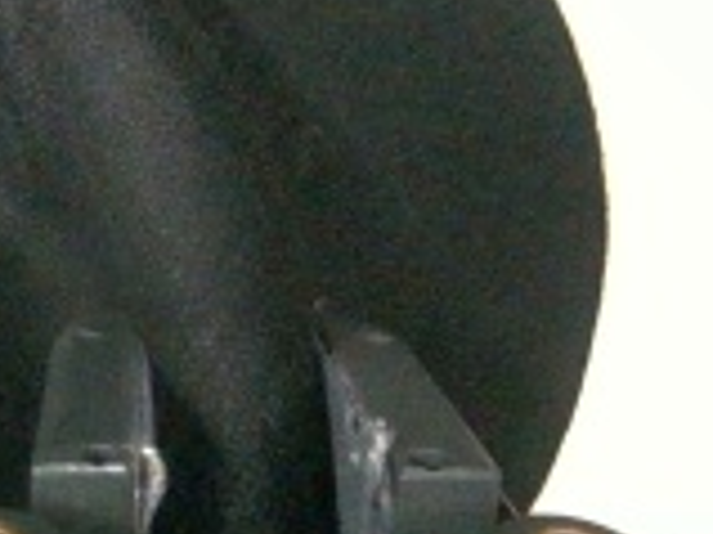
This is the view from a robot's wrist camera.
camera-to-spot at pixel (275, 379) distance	9.6 cm
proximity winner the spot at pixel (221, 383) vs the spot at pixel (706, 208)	The spot at pixel (221, 383)
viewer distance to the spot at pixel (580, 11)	38.6 cm
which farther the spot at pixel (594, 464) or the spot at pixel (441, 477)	The spot at pixel (594, 464)
